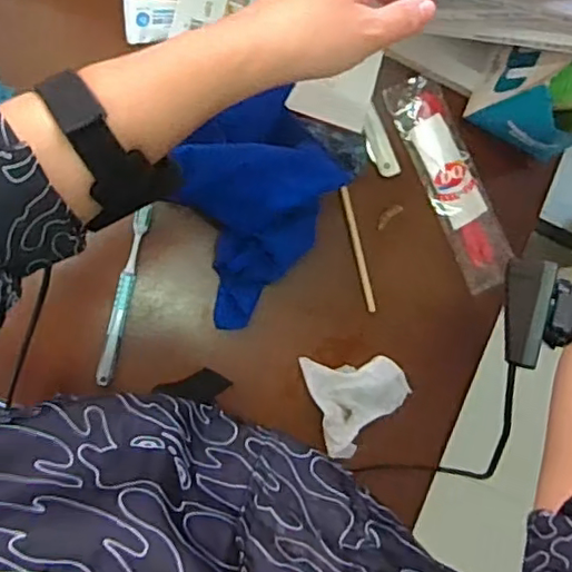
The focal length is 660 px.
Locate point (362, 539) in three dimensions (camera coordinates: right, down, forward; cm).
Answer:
(3.4, 11.2, 29.1)

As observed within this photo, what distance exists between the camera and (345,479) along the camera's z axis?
32.4 centimetres

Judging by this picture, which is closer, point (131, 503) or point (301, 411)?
point (131, 503)

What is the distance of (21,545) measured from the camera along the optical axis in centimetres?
21.3

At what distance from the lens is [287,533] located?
0.880 ft

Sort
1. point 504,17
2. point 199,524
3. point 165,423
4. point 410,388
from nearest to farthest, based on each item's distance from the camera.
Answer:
1. point 199,524
2. point 165,423
3. point 504,17
4. point 410,388

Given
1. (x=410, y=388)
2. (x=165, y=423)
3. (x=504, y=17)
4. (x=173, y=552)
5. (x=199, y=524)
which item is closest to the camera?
(x=173, y=552)

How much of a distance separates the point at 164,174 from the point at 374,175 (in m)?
0.346

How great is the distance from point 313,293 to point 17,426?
458 mm

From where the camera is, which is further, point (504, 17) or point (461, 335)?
point (461, 335)

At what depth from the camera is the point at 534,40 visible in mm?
610

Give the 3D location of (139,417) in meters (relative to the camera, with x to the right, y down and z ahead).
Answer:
(-0.065, 0.059, 0.288)

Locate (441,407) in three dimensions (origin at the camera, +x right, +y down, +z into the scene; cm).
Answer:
(16.6, 13.1, 71.5)

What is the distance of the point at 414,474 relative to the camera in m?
0.706

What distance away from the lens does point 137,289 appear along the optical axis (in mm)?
650

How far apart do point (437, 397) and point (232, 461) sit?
17.74 inches

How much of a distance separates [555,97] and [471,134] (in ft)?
0.413

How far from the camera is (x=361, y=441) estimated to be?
0.680 meters

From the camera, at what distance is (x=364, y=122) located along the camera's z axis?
2.235 feet

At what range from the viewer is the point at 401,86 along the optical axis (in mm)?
706

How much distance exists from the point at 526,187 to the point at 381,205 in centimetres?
16.7

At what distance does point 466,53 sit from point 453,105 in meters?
0.058

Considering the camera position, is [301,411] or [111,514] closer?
[111,514]
